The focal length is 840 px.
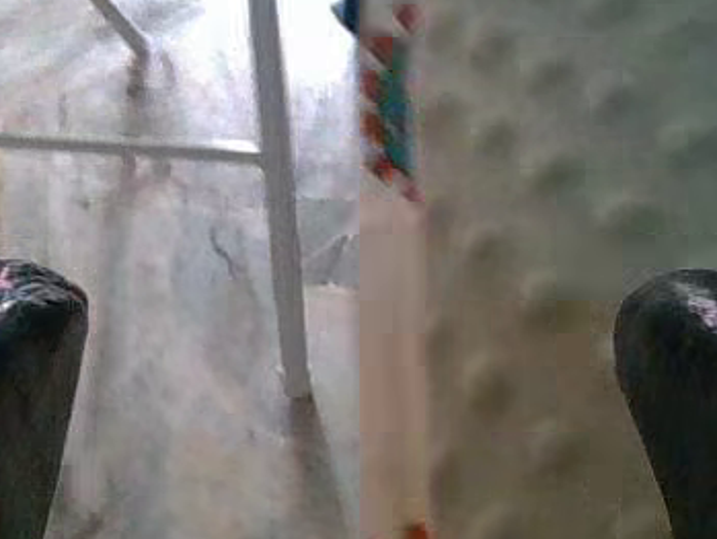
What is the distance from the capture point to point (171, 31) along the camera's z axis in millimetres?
1055

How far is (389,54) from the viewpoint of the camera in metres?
0.192

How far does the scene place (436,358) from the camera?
0.436ft

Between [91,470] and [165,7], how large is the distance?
66.0 centimetres

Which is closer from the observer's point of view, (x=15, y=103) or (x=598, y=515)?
(x=598, y=515)

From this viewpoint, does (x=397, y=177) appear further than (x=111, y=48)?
No

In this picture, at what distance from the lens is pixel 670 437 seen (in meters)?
0.092

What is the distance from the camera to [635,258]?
0.403ft

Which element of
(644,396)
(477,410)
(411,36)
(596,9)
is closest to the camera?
(644,396)

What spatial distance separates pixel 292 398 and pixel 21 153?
1.737ft

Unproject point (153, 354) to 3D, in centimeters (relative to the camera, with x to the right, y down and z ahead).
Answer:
(-18.5, 7.7, 74.4)

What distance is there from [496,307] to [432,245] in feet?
0.070

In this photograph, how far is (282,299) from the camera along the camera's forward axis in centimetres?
65.0

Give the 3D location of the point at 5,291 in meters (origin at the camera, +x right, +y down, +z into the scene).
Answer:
(-0.038, 0.002, 0.088)

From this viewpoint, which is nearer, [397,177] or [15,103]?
[397,177]

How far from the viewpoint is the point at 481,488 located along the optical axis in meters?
0.116

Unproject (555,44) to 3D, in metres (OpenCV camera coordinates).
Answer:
(0.035, -0.040, 0.153)

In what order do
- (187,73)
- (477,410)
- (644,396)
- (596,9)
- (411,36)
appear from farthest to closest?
(187,73)
(411,36)
(596,9)
(477,410)
(644,396)

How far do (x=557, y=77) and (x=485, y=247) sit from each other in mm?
36

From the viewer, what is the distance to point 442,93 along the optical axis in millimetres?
166

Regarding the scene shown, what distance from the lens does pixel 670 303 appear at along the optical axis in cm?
9.3

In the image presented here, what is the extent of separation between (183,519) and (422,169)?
53.5 centimetres

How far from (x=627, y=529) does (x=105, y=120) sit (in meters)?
0.953
